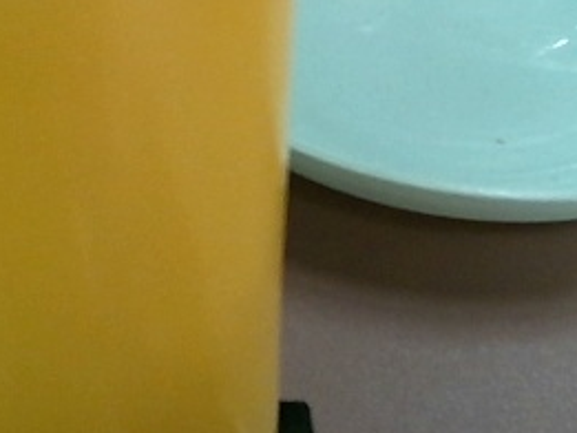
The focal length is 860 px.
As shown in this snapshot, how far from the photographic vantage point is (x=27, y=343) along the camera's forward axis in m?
0.07

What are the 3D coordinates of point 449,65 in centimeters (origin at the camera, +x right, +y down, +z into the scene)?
(4.5, -4.3, 24.1)

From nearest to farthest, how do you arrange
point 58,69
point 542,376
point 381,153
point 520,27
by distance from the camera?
point 58,69 < point 542,376 < point 381,153 < point 520,27

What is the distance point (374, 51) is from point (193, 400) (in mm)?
170

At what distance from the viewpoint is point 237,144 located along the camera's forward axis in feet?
0.23

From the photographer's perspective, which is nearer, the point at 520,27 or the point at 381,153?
the point at 381,153

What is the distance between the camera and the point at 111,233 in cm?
6.7

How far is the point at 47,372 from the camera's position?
0.08 metres

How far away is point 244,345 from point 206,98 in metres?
0.04

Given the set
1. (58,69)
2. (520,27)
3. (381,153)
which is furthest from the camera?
(520,27)

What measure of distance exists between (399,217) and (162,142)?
0.15 m

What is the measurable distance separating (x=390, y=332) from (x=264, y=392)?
87 millimetres

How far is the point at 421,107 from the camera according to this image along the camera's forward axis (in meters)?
0.23

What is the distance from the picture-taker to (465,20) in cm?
25.4

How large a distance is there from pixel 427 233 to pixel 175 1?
15.8cm

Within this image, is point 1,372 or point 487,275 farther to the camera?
point 487,275

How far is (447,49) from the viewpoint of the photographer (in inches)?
9.66

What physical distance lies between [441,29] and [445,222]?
0.227 ft

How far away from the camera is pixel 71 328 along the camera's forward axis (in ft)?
0.24

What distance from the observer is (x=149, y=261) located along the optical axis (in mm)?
70

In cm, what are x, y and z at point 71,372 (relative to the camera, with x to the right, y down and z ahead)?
(-2.0, 1.4, 7.7)

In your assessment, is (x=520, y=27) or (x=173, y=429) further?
(x=520, y=27)

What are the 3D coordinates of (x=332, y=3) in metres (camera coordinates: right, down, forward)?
(0.013, -0.065, 0.255)
